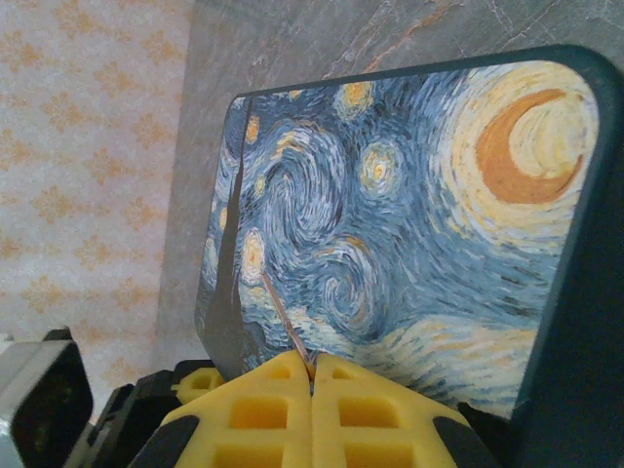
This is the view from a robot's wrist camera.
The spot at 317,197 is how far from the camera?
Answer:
11.9 cm
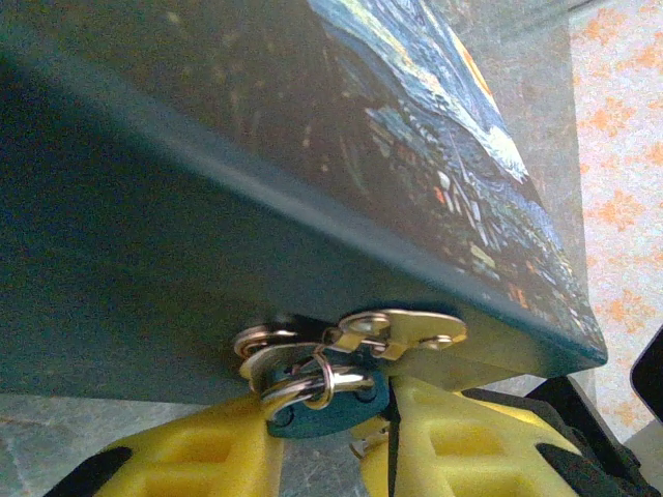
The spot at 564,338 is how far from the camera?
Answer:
7.9 cm
